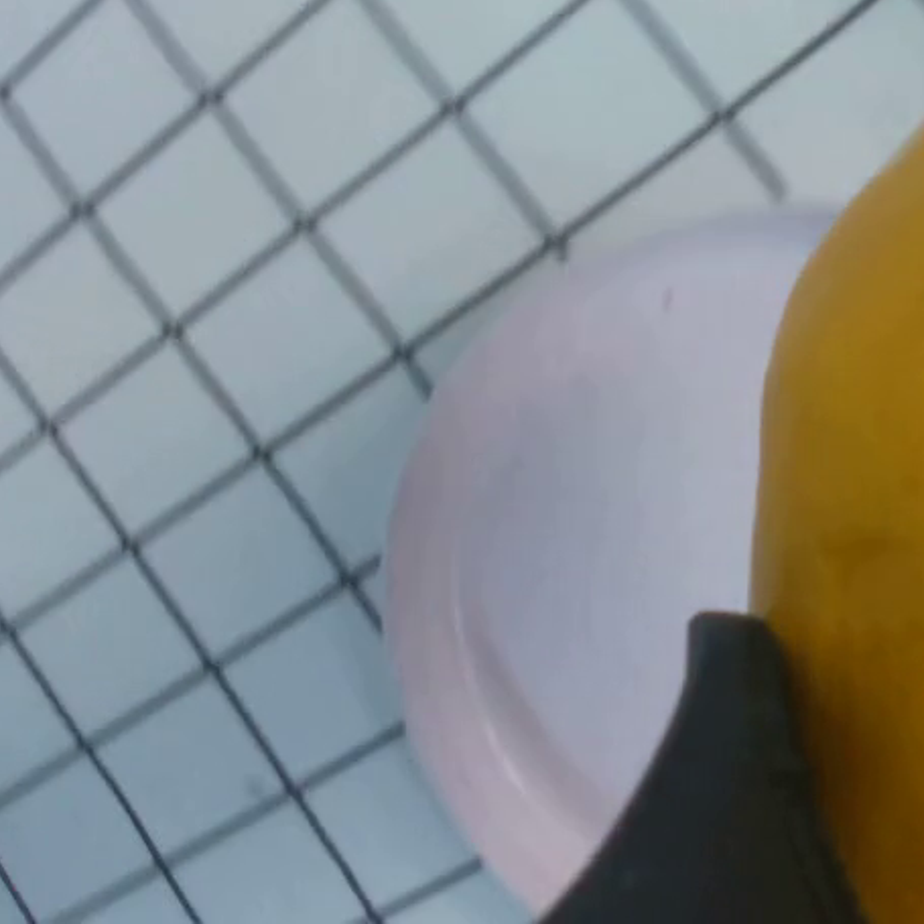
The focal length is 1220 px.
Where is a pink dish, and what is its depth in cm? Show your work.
Pixel: (575, 622)
Edge pixels: (500, 878), (638, 243)
Size in the image = √((638 − 500)² + (878 − 243)²) = 650 px
Real size ≈ 14.9 cm
Depth = focal length × real size / size in the image = 1220 × 14.9 / 650 = 28.0 cm
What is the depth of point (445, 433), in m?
0.273
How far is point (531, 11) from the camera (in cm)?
27.0
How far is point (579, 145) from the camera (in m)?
0.271
